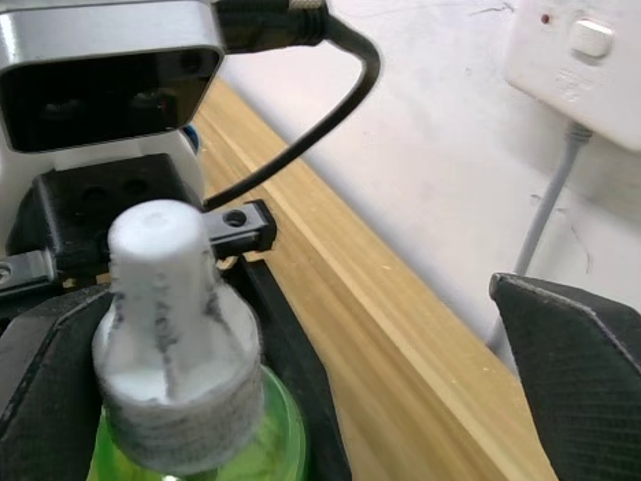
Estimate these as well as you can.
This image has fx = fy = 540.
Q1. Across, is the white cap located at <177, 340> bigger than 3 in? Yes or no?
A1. no

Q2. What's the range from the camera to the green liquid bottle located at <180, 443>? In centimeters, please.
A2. 8.3 cm

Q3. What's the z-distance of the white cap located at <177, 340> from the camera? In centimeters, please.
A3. 8.1 cm

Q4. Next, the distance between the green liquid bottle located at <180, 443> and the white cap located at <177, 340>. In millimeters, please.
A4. 17 mm

